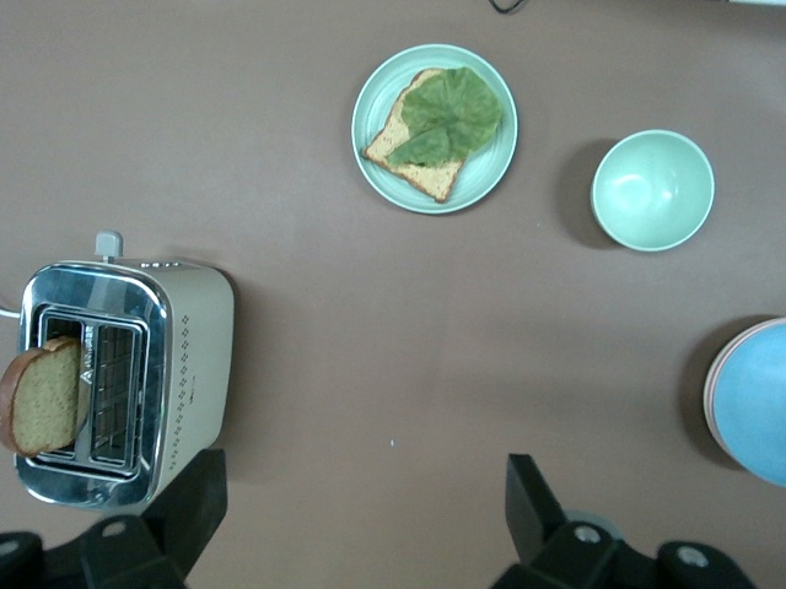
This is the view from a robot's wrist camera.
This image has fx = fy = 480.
Input: How far is the metal toaster at (x=151, y=322) laterally from where the fingertips are (meters)? Use signs: + is left.
Output: 0.227
Input: how far is the metal toaster at (x=151, y=322) in front of gripper along the direction its pointing
(in meters)
Output: 0.295
